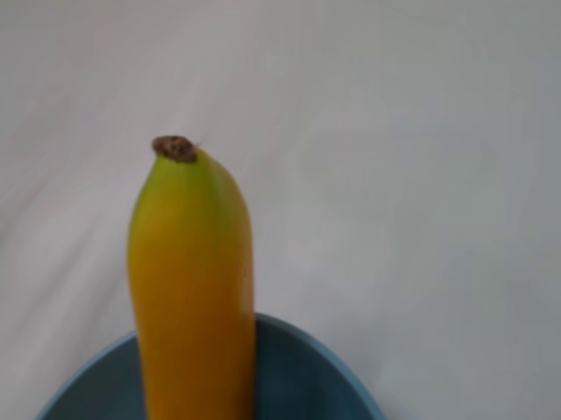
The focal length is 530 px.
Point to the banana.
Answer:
[194, 290]

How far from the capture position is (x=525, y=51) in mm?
323

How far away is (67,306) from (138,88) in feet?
0.608

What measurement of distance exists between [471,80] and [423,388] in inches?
7.38

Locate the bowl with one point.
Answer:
(302, 372)

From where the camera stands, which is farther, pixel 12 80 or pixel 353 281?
pixel 12 80

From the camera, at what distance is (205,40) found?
0.430 m

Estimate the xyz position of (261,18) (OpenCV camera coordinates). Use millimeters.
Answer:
(-20, -153, 422)

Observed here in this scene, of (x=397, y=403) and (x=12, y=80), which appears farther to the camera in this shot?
(x=12, y=80)

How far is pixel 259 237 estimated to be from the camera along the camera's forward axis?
0.306 meters

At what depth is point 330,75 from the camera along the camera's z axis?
1.192 feet

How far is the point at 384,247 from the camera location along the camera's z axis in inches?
11.02

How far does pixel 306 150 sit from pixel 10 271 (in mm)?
207

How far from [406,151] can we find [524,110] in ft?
0.223

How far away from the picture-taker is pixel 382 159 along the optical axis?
0.311 meters

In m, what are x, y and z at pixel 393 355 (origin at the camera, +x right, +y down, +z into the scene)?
(0.050, 0.067, 0.249)

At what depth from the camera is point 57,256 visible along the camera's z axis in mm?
344

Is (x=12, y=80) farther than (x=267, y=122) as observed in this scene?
Yes

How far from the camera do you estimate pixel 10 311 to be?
0.330 metres
